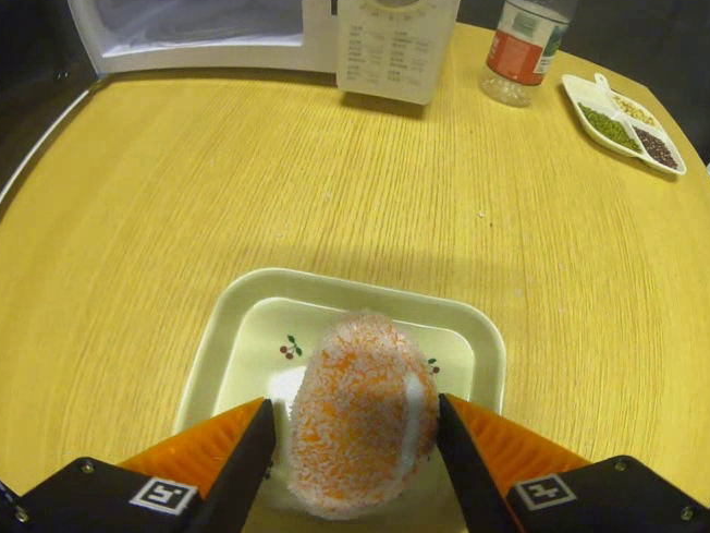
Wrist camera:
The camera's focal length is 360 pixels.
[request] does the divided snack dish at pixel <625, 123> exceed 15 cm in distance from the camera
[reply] Yes.
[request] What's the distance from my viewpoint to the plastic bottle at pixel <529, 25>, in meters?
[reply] About 0.193 m from the camera.
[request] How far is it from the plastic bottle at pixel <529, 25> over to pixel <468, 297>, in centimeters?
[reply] About 25.6 cm.
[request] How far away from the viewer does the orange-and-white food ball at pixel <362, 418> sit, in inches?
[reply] The orange-and-white food ball at pixel <362, 418> sits about 4.7 in away.
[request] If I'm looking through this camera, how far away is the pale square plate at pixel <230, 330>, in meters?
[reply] Close to 0.173 m.
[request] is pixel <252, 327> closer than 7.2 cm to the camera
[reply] No.
